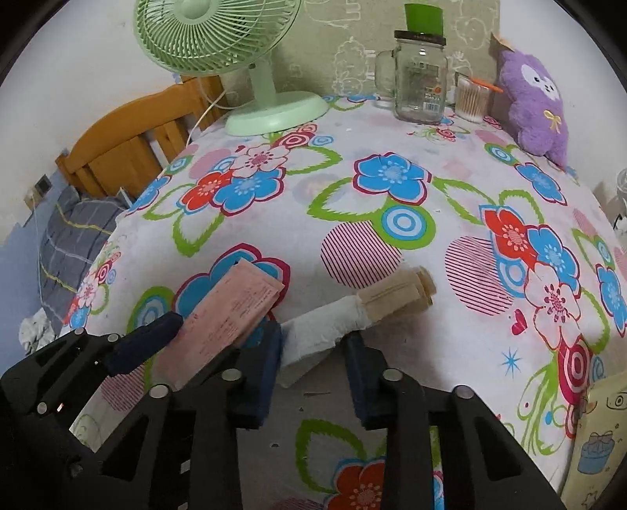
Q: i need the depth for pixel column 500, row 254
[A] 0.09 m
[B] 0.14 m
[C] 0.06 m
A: B
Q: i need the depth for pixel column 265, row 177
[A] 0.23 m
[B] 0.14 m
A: A
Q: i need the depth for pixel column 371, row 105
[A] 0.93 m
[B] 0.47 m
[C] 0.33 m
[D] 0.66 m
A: C
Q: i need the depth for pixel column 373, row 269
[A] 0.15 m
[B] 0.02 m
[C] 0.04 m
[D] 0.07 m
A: A
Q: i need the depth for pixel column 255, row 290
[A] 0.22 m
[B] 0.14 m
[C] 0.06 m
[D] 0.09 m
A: B
